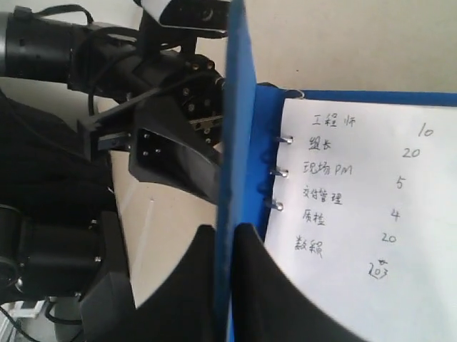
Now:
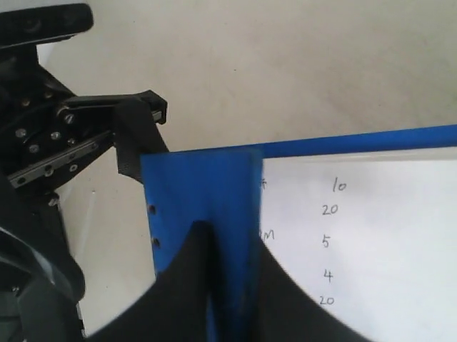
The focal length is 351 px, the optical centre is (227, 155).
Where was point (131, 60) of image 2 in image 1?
hidden
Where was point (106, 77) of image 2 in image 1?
hidden
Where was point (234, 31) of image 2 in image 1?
[322, 43]
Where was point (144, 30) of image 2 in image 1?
[223, 46]
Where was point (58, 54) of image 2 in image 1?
hidden
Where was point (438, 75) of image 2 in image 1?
out of view
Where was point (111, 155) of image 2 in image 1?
hidden
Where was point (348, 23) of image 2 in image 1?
out of view
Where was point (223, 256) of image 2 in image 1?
on the gripper
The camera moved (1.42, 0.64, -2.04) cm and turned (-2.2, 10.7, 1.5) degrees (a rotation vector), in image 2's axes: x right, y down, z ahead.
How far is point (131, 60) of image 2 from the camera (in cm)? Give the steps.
In image 1: hidden, so can't triangulate
Estimated depth ≈ 44.8 cm
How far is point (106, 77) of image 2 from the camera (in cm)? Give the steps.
In image 1: hidden, so can't triangulate
Estimated depth ≈ 48.7 cm
